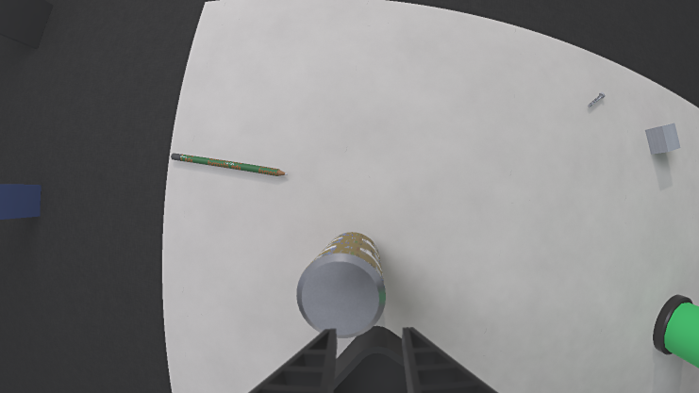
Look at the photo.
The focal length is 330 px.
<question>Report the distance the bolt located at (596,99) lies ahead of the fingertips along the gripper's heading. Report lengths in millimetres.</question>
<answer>236</answer>
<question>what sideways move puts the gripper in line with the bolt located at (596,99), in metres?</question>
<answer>0.269 right</answer>
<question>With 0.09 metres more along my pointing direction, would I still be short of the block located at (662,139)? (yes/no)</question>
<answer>Yes.</answer>
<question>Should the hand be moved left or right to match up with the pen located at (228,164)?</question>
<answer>left</answer>
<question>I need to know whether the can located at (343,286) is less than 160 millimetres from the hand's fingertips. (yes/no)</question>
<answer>Yes.</answer>
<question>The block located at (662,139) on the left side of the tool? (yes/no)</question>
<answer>No.</answer>
